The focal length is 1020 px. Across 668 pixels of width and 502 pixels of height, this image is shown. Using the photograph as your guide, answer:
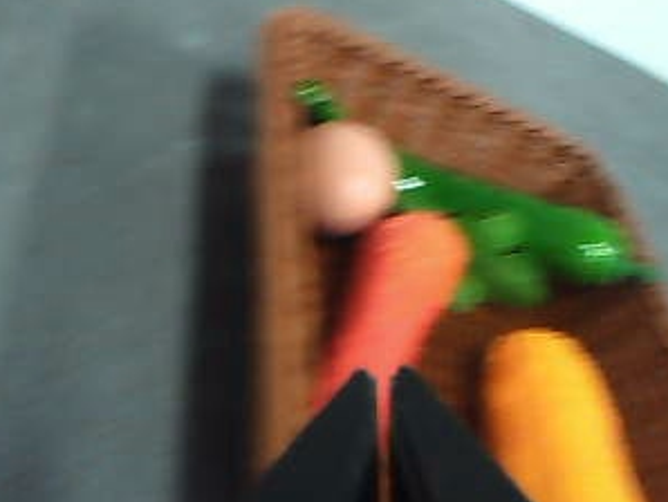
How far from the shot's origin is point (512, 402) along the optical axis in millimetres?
366

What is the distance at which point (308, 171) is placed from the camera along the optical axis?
0.401 m

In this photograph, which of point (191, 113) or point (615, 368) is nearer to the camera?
point (615, 368)

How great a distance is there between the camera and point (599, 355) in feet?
1.415

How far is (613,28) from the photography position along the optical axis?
2.789 ft

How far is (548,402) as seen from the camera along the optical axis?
14.12 inches

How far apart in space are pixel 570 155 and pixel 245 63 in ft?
0.557

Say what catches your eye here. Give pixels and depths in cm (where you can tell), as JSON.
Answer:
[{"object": "round peach-pink fruit", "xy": [350, 175], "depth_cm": 39.7}, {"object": "basket", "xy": [303, 287]}, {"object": "corn", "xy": [574, 465], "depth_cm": 33.5}, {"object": "carrot", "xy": [391, 287], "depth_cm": 36.3}]

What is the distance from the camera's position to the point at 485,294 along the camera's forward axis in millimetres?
437

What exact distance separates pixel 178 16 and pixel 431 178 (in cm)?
16.5

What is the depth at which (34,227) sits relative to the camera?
356 millimetres

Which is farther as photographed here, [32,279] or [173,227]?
[173,227]

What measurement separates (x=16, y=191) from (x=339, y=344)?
4.95 inches

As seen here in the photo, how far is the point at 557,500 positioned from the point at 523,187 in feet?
0.685

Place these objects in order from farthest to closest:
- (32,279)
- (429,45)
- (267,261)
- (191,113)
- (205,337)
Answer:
(429,45) → (191,113) → (205,337) → (32,279) → (267,261)

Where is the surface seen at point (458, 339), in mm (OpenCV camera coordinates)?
(51, 36, 422)

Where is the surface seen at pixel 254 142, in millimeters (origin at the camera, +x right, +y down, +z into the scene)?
(-37, -50, 466)

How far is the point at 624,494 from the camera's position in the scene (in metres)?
0.333
